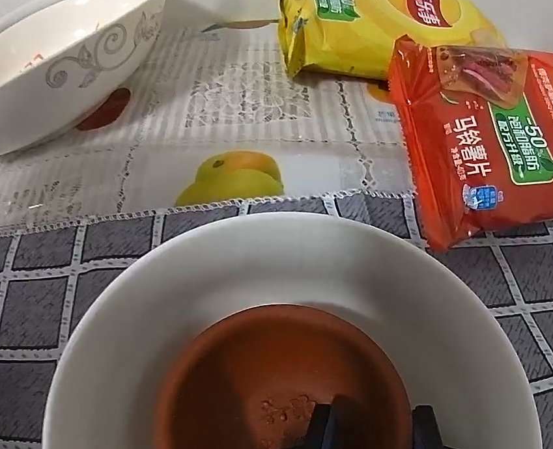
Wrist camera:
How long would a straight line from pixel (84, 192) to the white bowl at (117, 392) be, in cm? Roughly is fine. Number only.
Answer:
13
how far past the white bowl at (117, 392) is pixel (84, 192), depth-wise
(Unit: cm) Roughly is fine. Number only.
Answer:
10
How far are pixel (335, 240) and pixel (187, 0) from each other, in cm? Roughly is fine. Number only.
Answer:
32
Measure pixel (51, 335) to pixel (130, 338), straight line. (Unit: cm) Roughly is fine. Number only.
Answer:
8
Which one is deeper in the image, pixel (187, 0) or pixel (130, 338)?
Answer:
pixel (187, 0)
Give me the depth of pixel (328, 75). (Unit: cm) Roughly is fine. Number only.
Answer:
27
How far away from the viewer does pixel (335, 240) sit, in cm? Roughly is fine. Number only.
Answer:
11
